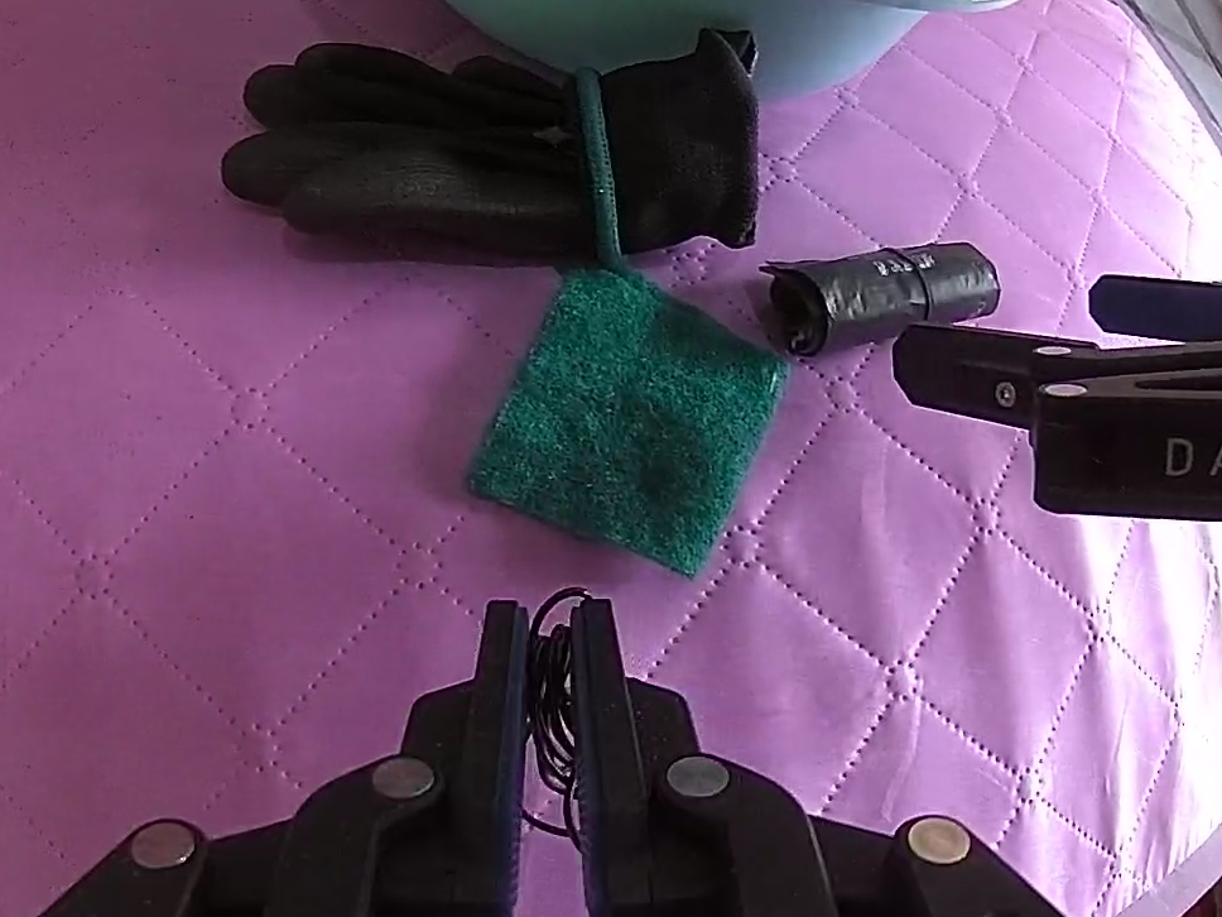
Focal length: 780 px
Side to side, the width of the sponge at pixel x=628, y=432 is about 6.3 cm.
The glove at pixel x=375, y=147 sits 19.5 cm from the camera.
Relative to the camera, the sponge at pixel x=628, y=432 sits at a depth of 19.7 cm.
